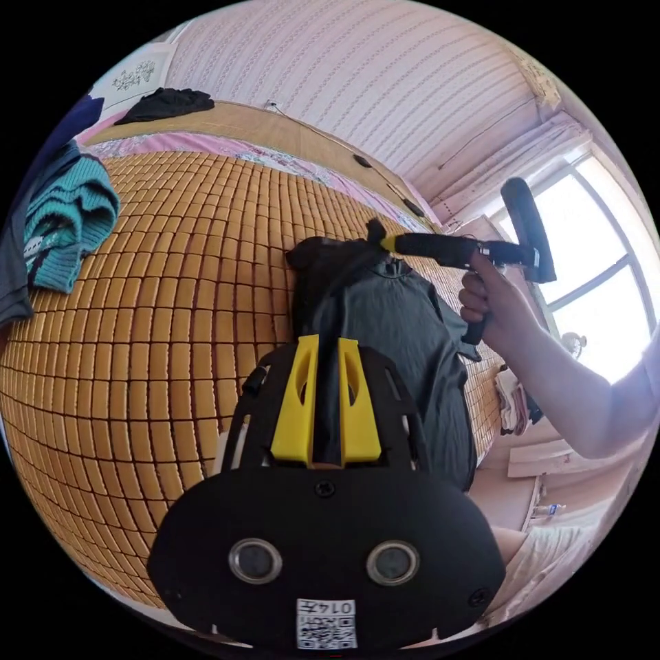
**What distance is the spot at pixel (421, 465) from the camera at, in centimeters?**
5.5 centimeters

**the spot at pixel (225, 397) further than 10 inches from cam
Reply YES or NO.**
NO

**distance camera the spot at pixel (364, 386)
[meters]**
0.086 meters

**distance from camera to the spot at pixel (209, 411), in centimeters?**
16.5 centimeters

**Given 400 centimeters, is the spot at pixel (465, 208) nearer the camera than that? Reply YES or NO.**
YES

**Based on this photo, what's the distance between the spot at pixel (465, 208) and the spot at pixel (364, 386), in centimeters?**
261.0 centimeters

